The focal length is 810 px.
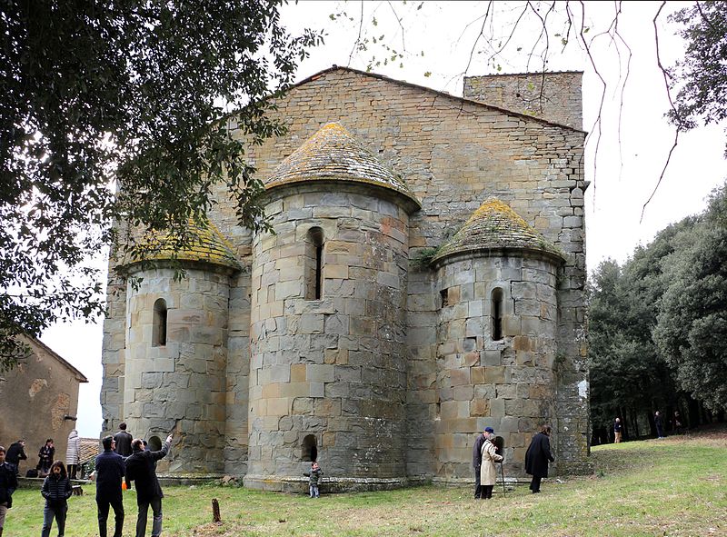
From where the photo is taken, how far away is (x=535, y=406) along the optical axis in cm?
1672

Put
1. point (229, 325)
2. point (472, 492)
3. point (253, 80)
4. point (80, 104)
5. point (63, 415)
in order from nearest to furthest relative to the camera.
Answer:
point (80, 104), point (253, 80), point (472, 492), point (229, 325), point (63, 415)

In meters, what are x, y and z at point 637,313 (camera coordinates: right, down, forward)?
(13.76, 2.24, 40.50)

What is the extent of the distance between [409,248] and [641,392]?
2517cm

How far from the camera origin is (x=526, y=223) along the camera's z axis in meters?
18.7

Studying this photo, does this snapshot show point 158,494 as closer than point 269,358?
Yes

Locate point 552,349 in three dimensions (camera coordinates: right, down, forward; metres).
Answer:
(4.07, 1.74, 17.39)

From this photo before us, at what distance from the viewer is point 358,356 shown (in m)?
16.7

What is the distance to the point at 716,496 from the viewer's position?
38.9ft

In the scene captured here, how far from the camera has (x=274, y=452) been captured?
16453 millimetres

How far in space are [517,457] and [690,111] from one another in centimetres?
744

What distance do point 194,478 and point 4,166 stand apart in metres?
9.81

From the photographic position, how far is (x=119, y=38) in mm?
10156

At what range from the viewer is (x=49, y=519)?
1168 cm

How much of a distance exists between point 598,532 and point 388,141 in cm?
1193

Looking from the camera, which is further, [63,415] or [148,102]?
[63,415]

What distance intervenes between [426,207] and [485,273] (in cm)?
265

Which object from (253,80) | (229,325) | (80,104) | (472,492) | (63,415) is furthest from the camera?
(63,415)

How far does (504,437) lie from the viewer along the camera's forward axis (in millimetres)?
16438

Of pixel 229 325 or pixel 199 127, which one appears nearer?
pixel 199 127

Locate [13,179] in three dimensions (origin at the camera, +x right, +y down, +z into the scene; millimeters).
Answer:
(-4352, -1106, 10016)

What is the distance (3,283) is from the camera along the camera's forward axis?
10.8 m

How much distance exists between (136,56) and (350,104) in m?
10.2
